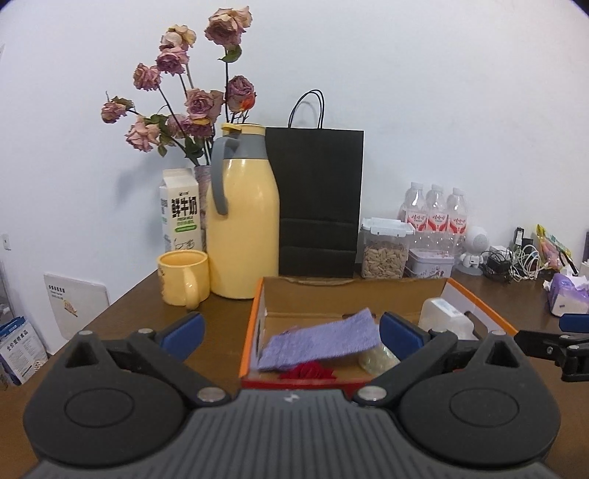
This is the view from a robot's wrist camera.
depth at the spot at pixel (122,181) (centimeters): 72
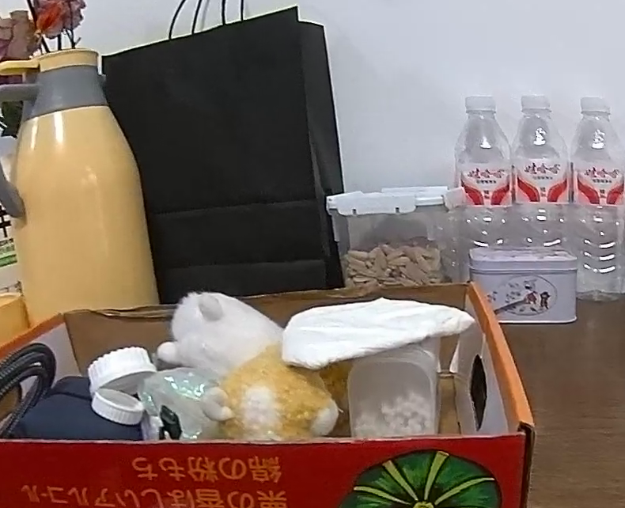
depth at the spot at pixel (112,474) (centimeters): 21
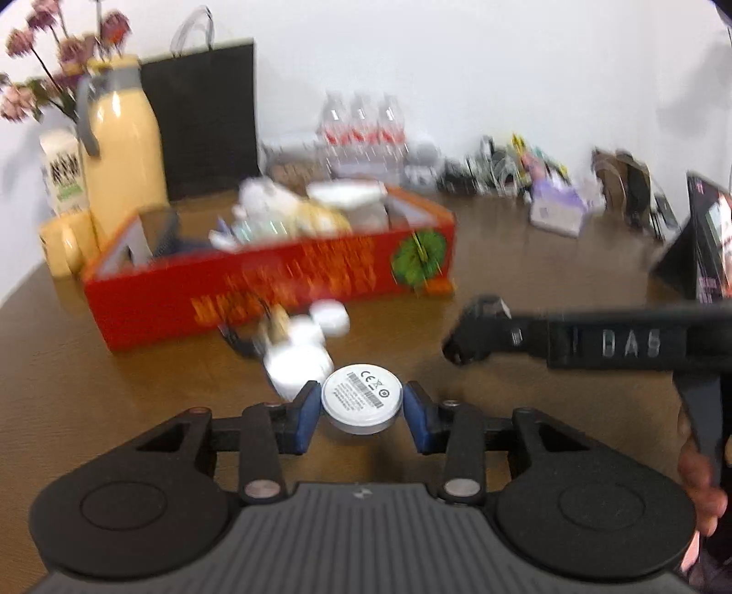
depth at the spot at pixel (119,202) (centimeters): 40
